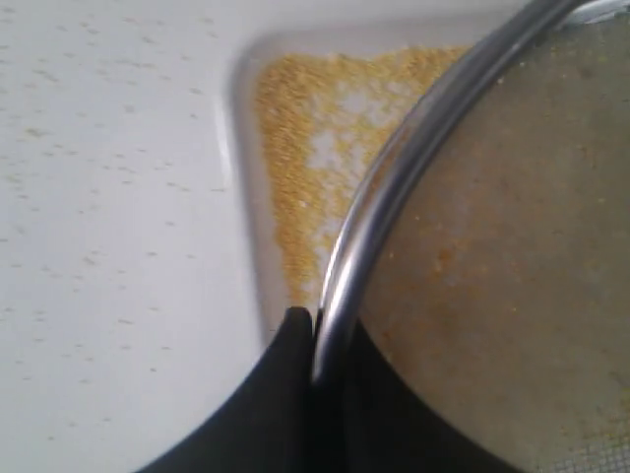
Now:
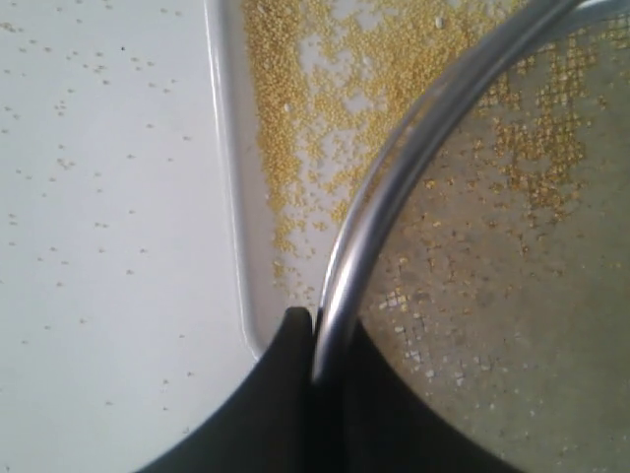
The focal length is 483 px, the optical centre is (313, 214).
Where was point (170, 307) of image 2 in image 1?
[188, 405]
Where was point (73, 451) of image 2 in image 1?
out of view
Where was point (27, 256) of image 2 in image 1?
[47, 356]
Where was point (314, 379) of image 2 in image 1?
on the gripper
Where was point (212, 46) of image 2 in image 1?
[227, 148]
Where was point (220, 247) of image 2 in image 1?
[238, 343]
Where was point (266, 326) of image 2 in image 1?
hidden
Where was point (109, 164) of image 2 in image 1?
[128, 262]
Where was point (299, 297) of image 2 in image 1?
hidden
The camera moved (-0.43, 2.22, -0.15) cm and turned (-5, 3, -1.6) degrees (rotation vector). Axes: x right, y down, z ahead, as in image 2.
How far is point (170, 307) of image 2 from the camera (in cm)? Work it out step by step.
Match in image 1: (188, 405)
Lens distortion: small
Without the rotation = (188, 405) rotated by (5, -3, 1.6) degrees = (160, 356)
Disparity in y = 356 - 307 = 49 px
Pixels from centre = 356 - 214 = 142 px
Depth = (focal length * move down - pixels from centre * move ahead) / disparity = (483 * 2.22 - 142 * (-0.15)) / 49 = (1072.26 - (-21.3)) / 49 = 1093.56 / 49 = 22.3 cm
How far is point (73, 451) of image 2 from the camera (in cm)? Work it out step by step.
Match in image 1: out of view, so can't triangulate
Depth ≈ 24.2 cm
